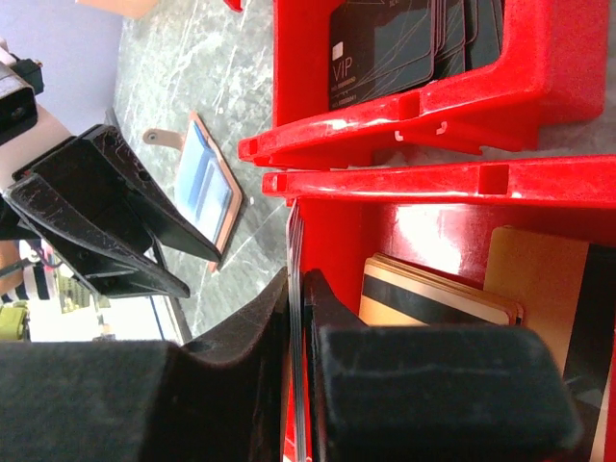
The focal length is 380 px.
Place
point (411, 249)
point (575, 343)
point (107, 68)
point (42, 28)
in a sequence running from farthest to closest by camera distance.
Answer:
point (107, 68), point (42, 28), point (411, 249), point (575, 343)

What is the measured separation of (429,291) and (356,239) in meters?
0.061

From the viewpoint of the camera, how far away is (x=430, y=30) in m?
0.168

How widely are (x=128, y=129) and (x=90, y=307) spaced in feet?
2.349

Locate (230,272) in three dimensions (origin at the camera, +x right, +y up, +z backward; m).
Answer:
(-0.084, -0.044, -0.375)

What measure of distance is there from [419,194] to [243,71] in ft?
0.952

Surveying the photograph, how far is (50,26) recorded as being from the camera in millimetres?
701

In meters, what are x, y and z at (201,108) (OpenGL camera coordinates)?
(-0.127, 0.134, -0.423)

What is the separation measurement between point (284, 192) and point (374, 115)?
0.059 m

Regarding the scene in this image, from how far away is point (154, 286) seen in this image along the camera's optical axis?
0.263m

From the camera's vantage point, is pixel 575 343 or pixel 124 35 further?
pixel 124 35

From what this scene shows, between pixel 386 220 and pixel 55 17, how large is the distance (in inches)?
31.90

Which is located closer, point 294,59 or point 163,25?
point 294,59

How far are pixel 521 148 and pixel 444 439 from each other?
127 millimetres

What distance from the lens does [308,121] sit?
14.1cm

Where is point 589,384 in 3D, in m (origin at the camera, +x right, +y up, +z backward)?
(0.097, -0.055, -0.132)

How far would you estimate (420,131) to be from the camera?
0.365ft

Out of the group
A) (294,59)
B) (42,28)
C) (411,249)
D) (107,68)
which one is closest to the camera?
(411,249)

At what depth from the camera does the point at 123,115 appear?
28.60 inches

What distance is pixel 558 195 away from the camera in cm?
7.5

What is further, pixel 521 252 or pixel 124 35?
pixel 124 35

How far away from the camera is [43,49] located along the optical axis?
2.365ft

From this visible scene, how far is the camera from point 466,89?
92 millimetres
